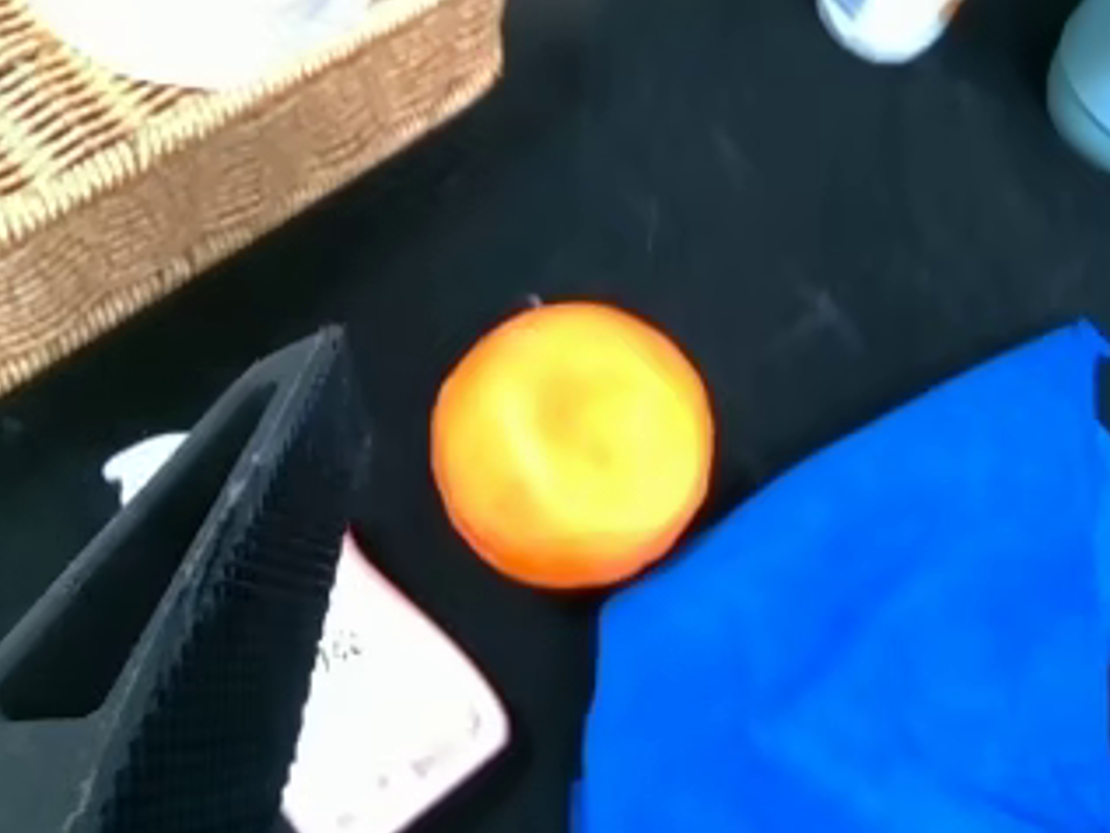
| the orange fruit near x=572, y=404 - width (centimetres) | 7 |
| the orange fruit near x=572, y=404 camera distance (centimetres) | 28 |
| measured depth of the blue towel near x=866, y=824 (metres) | 0.28 |
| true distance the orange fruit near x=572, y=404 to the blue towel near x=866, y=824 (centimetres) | 13 |
